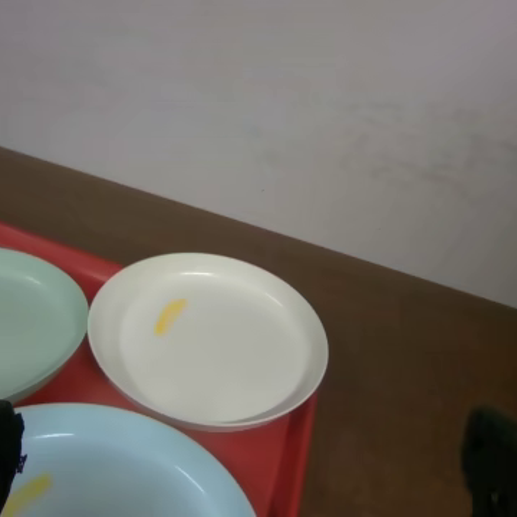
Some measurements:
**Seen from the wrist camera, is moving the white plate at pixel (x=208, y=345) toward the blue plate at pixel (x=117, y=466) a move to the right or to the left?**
left

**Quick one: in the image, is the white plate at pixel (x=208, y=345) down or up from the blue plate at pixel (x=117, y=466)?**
up

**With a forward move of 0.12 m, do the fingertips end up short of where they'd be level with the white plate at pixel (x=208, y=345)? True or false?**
true

